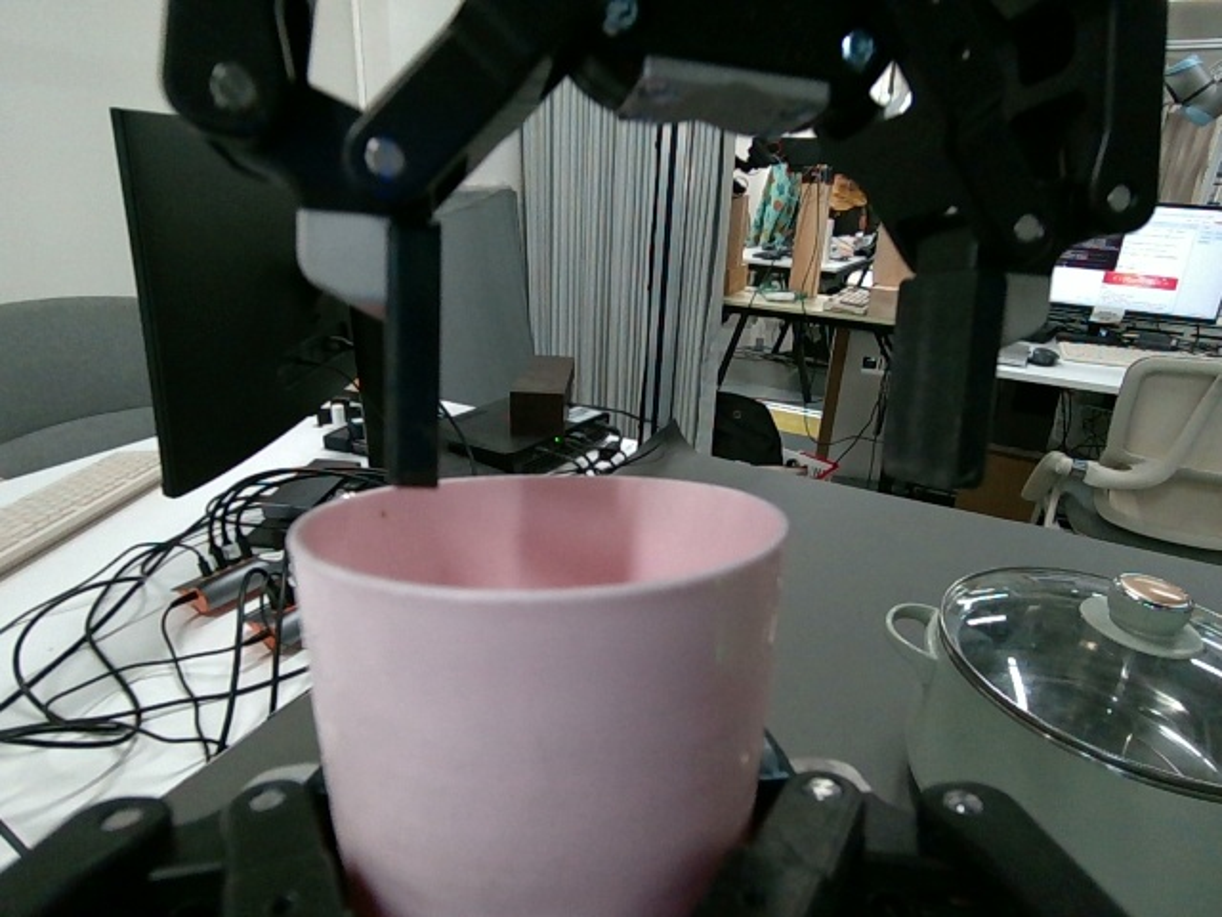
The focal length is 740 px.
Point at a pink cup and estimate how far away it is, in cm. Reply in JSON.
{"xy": [545, 698], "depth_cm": 7.8}
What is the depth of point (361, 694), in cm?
8.3
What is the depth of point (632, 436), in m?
1.24
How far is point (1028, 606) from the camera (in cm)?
52.7
